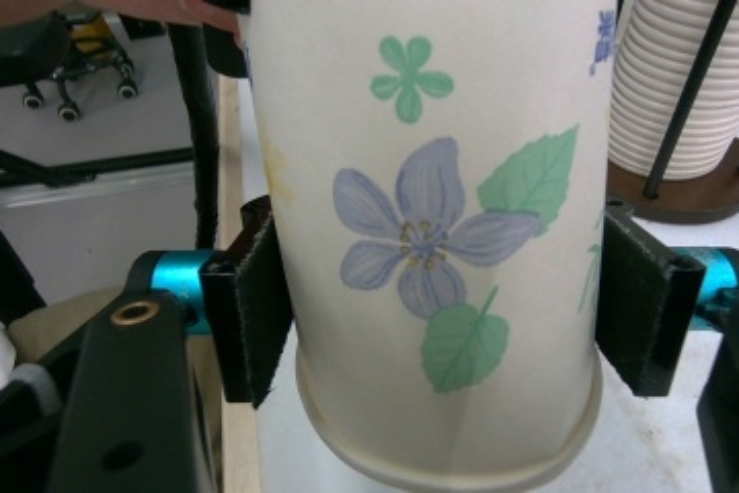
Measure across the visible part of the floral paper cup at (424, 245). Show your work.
Actual span ≈ 5.6 cm
Edge pixels: (282, 245), (600, 245)
Apparent span = 600 - 282 = 318 px
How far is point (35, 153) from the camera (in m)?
1.347
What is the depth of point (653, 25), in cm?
21.0
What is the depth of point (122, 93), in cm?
157.9
